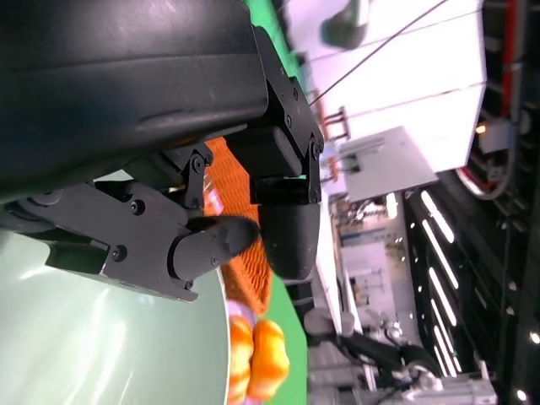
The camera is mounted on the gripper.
Which of the bowl at pixel (102, 338) and the bread at pixel (257, 359) is the camera farther from?
Answer: the bread
distance camera the spot at (510, 184)
Answer: about 459 centimetres
please estimate depth for the spot at (337, 107)
Answer: about 209 centimetres
Which is farther out, the spot at (396, 72) or the spot at (170, 313)?
Answer: the spot at (396, 72)
The spot at (432, 148) and the spot at (341, 348): which of them is farther from the lens?
Answer: the spot at (432, 148)
I want to know how far the spot at (444, 44) is from the camera.
Answer: about 189 centimetres
